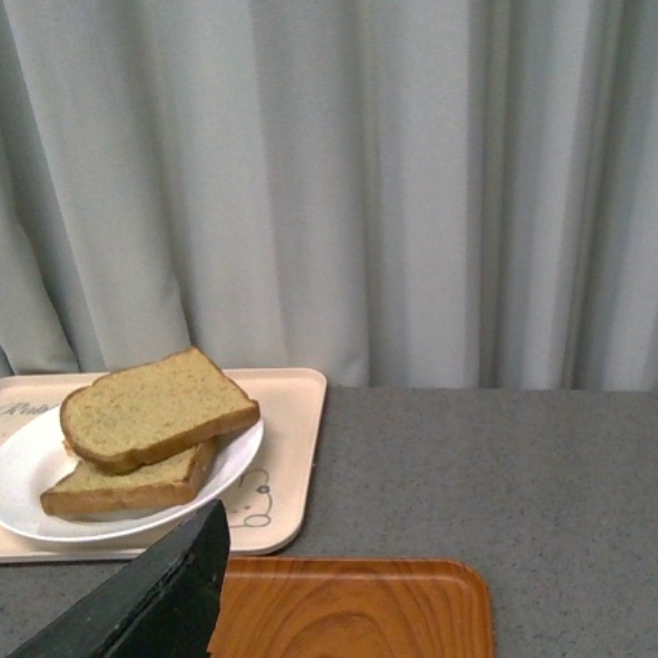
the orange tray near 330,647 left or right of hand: left
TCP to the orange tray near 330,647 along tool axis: 0.179 m
